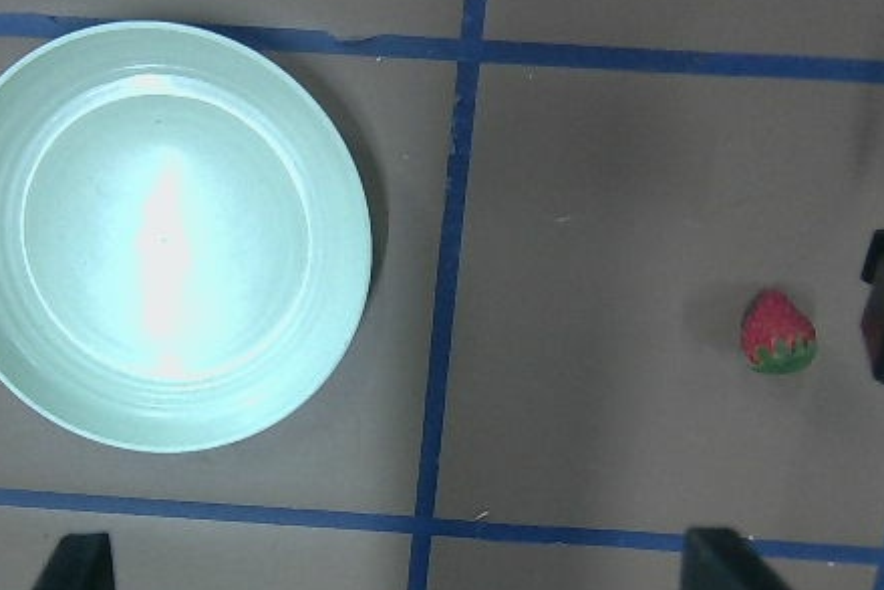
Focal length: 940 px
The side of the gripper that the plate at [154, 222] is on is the left.
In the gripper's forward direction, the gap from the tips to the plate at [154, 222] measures 29.6 centimeters.
